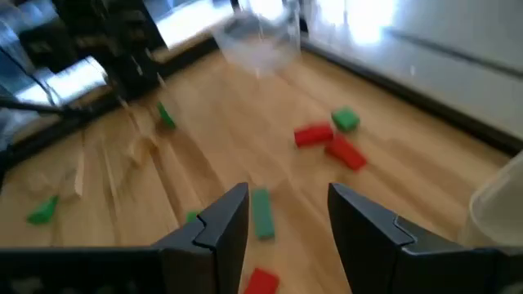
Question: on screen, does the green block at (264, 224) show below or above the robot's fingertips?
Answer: below

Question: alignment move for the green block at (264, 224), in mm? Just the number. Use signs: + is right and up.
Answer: [-14, -166]

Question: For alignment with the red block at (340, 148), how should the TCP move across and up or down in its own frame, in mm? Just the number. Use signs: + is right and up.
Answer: [100, -85]

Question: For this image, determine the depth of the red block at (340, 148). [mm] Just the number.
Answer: 399

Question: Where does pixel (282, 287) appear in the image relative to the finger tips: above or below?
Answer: below

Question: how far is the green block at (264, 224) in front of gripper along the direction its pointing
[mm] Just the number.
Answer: 201

